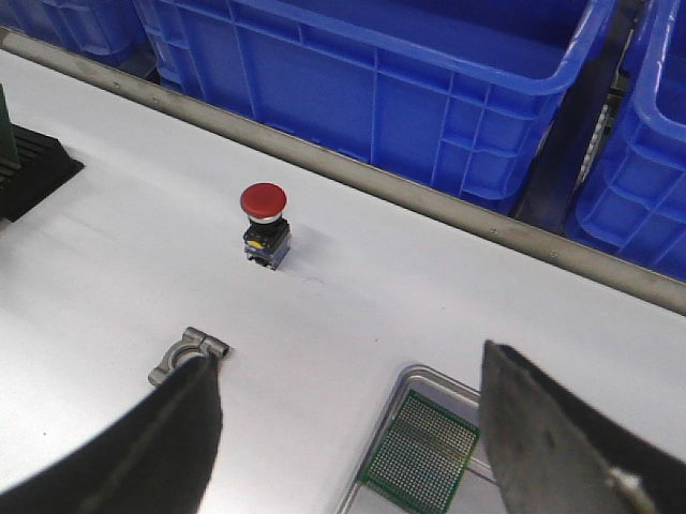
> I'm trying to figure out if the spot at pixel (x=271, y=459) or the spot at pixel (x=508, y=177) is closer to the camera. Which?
The spot at pixel (x=271, y=459)
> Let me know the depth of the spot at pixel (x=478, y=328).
0.455 m
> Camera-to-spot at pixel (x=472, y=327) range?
0.455 m
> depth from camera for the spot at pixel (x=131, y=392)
0.407 m
